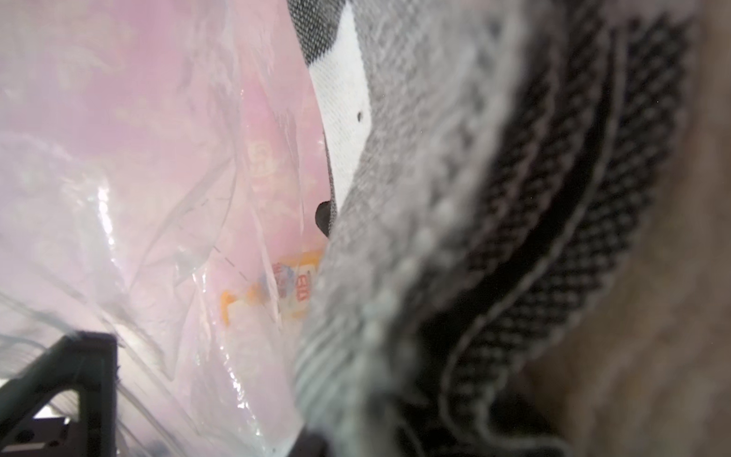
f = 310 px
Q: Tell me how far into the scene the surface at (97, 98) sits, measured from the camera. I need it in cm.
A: 56.2 cm.
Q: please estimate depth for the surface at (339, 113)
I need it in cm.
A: 13.4 cm.
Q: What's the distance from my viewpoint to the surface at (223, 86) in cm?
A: 60.5 cm.
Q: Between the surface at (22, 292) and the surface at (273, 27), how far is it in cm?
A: 61.1 cm.
